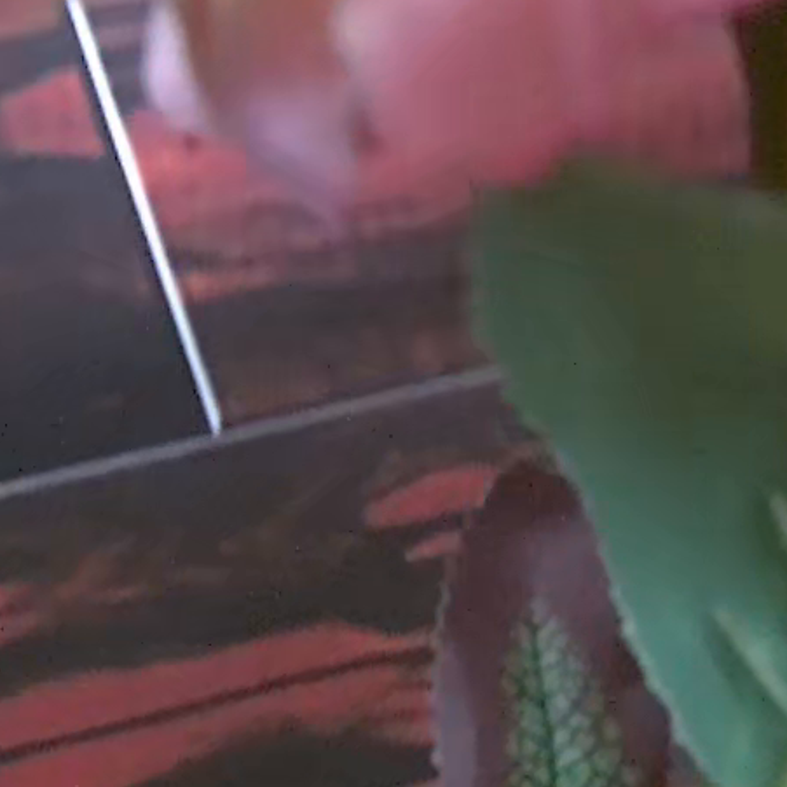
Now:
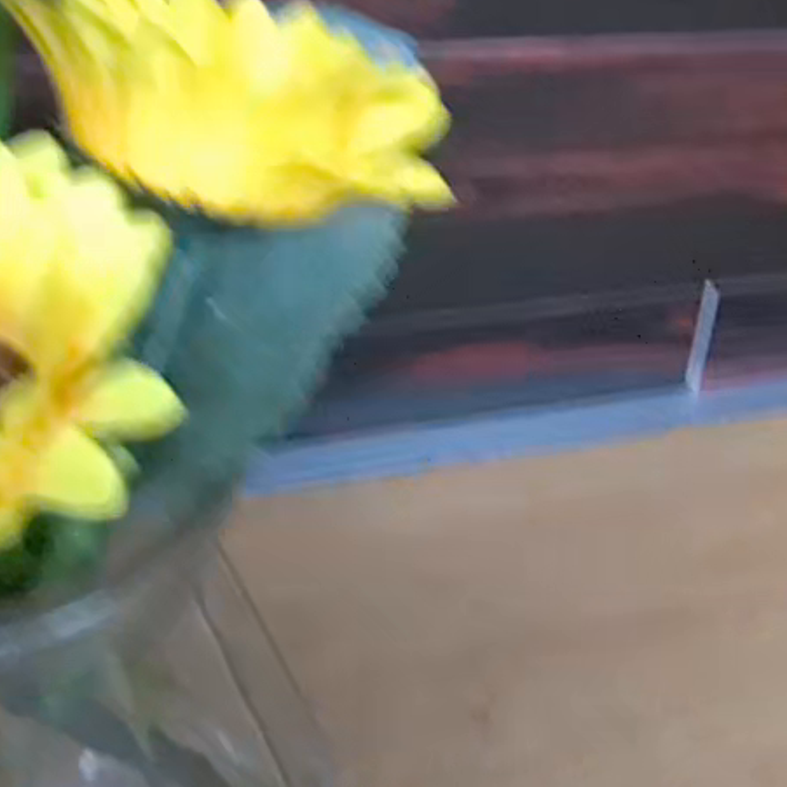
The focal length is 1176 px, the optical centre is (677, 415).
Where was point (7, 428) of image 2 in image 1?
out of view
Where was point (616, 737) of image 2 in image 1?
out of view
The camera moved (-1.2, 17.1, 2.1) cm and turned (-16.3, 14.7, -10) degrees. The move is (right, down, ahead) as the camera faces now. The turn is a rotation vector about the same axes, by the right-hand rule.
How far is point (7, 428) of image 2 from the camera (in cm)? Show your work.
Match in image 1: out of view, so can't triangulate
Depth by eye ~ 17.1 cm
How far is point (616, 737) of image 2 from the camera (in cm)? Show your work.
Match in image 1: out of view, so can't triangulate
Depth by eye ~ 39.0 cm
